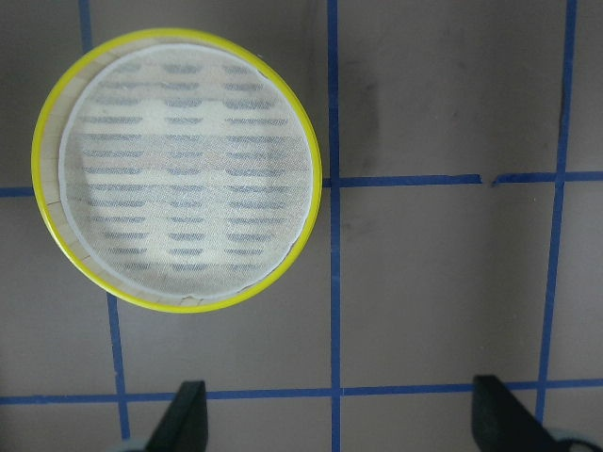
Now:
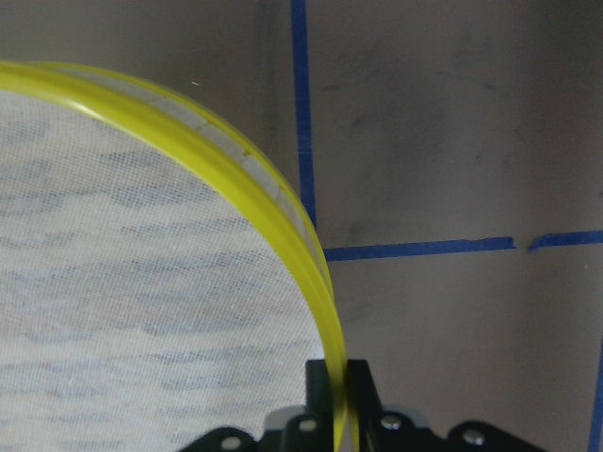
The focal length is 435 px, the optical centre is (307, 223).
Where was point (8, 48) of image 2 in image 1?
[135, 28]
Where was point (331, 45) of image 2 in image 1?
[354, 33]
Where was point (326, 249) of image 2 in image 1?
[346, 177]
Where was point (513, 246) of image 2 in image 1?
[481, 181]
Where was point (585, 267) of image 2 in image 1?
[534, 200]
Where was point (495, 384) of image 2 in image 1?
[468, 289]
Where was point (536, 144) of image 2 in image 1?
[496, 107]
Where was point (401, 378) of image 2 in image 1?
[398, 280]
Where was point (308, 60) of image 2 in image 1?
[338, 43]
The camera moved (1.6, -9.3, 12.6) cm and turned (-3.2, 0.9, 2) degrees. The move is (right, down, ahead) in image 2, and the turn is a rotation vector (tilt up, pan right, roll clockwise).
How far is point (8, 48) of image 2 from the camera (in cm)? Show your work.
Match in image 1: (135, 28)
Lens distortion: small
Without the rotation = (135, 28) rotated by (3.2, -0.9, -2) degrees = (115, 3)
Disparity in x = 115 − 8 = 107 px
Pixels from centre = 115 − 307 = -192 px
Depth = (focal length × move right − pixels from centre × move ahead) / disparity = (435 × 1.6 − (-192) × 12.6) / 107 = (696 − (-2419.2)) / 107 = 3115.2 / 107 = 29.1 cm
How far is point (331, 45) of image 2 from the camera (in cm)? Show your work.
Match in image 1: (354, 33)
Lens distortion: small
Without the rotation = (354, 33) rotated by (3.2, -0.9, -2) degrees = (341, 2)
Disparity in y = 2 − 45 = -43 px
Pixels from centre = 2 − 223 = -221 px
Depth = (focal length × move down − pixels from centre × move ahead) / disparity = (435 × (-9.3) − (-221) × 12.6) / (-43) = (-4045.5 − (-2784.6)) / (-43) = -1260.9 / (-43) = 29.3 cm
